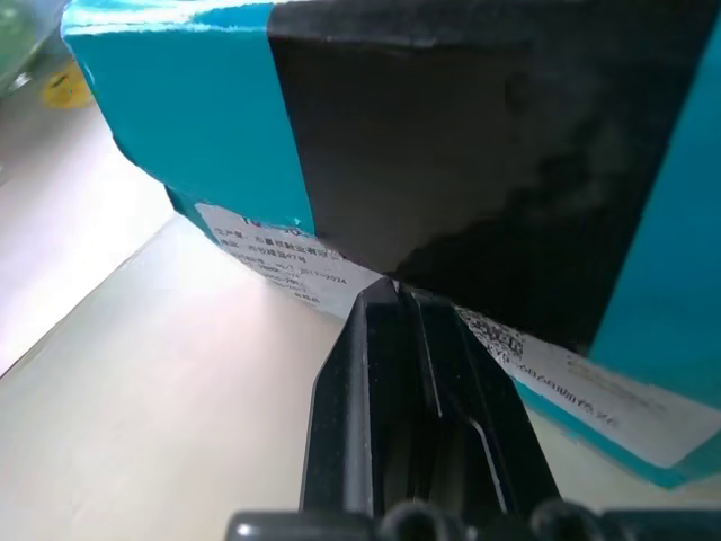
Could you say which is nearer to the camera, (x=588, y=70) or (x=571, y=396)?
(x=588, y=70)

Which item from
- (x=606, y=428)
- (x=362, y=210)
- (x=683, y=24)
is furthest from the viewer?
(x=606, y=428)

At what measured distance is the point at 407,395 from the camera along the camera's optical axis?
6.4cm

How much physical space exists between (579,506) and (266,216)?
0.067 metres

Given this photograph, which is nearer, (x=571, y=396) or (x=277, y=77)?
(x=277, y=77)

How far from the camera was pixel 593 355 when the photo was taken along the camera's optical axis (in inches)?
2.62

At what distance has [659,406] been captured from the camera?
2.91 inches

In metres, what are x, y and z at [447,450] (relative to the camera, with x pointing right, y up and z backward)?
(0.012, -0.025, -0.062)

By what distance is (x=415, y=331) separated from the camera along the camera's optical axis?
0.073 meters

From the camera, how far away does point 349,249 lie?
7.9 cm

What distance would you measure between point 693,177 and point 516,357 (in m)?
0.044

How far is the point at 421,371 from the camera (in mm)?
68

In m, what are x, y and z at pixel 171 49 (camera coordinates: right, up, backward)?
(-0.029, 0.035, -0.068)

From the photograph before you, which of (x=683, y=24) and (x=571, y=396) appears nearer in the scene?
(x=683, y=24)

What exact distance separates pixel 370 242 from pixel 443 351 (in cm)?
2.1

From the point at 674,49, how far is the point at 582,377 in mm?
54

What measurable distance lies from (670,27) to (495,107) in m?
0.021

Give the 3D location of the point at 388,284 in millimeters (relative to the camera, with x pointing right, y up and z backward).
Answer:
(5, -2, -84)

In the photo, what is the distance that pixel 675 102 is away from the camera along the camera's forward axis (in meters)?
0.053

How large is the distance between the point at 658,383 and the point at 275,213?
0.069m

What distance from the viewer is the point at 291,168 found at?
7.2 cm

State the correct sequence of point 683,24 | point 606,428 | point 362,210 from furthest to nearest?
1. point 606,428
2. point 362,210
3. point 683,24

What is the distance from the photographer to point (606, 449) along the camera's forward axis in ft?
0.320
